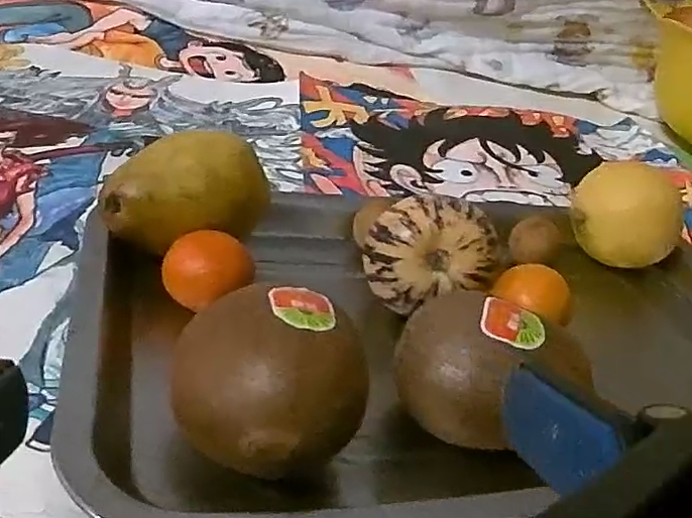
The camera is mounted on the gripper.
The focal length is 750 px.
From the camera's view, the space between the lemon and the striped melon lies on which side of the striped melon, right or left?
Right.
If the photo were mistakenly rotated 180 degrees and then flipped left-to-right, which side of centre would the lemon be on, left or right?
Right.
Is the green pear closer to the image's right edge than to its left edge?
No.
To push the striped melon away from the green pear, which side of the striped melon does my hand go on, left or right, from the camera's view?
Left.
